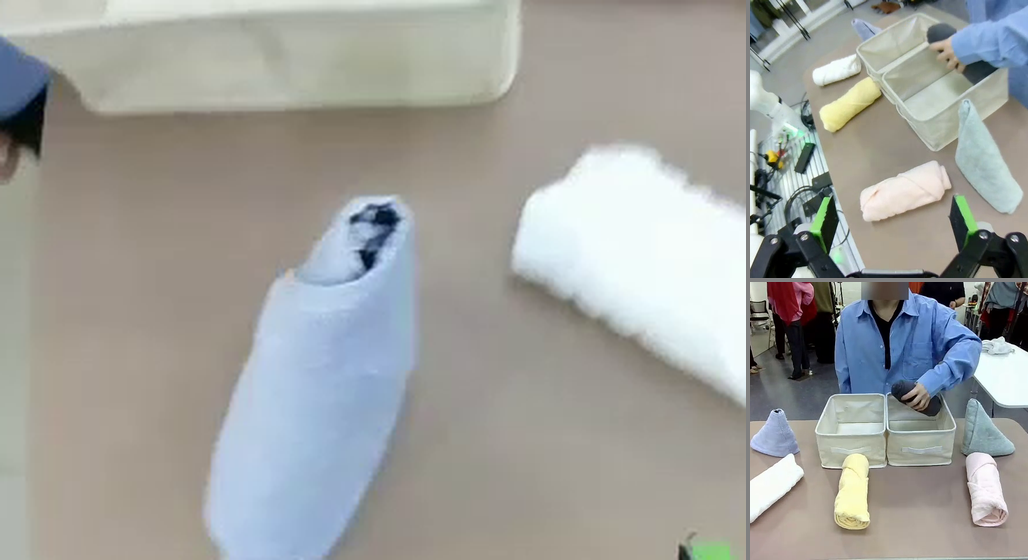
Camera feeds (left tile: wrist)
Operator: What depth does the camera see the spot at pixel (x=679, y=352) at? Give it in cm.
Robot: 42.4 cm
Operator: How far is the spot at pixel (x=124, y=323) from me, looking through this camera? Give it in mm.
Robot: 505 mm
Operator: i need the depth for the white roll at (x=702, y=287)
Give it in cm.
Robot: 41.0 cm
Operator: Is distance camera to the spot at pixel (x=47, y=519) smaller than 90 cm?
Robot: yes
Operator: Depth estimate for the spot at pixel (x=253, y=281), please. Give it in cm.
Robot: 50.1 cm
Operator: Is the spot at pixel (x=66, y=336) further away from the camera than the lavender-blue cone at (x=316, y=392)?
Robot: yes
